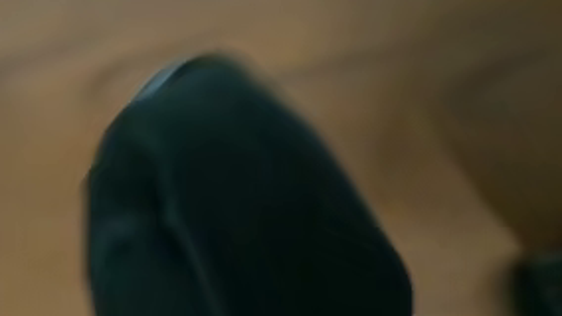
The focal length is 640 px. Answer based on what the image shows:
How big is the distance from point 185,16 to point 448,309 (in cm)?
24.9

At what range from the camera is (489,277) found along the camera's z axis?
1.069ft

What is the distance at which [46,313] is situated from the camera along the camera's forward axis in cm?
39.8

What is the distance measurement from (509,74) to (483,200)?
0.073 metres

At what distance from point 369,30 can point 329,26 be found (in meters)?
0.025

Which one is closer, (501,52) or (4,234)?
(501,52)

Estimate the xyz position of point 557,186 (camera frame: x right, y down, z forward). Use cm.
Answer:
(14.4, 1.5, 32.8)

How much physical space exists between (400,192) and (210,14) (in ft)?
0.565

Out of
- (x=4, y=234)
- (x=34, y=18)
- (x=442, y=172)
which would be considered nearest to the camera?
(x=442, y=172)

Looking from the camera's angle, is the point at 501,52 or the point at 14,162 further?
the point at 14,162

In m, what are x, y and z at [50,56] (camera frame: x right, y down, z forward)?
(-0.158, -0.069, 0.454)

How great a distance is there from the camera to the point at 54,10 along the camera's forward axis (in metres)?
0.464

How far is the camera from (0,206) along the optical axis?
16.99 inches

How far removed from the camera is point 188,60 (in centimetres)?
41.8

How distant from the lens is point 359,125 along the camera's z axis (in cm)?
37.1

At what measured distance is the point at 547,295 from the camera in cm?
30.8

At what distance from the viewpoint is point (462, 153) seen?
13.73 inches

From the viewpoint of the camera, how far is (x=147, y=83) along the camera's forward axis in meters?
0.419

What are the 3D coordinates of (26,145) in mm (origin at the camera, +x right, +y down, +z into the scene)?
(-170, -8, 439)

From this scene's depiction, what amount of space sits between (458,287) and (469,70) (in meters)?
0.122

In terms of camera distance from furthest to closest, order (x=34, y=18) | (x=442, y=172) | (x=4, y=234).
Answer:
(x=34, y=18)
(x=4, y=234)
(x=442, y=172)

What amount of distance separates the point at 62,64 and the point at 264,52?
0.146 m
